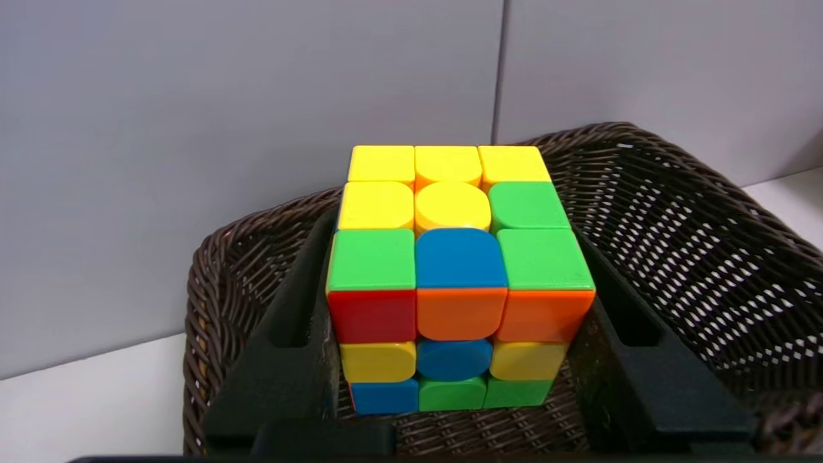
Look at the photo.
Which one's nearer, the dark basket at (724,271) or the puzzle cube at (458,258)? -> puzzle cube
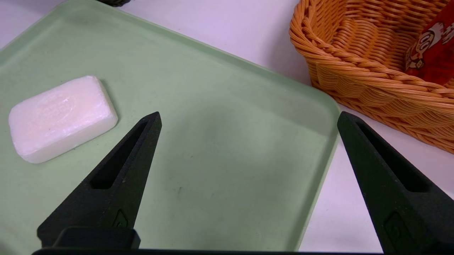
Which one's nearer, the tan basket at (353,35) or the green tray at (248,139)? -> green tray
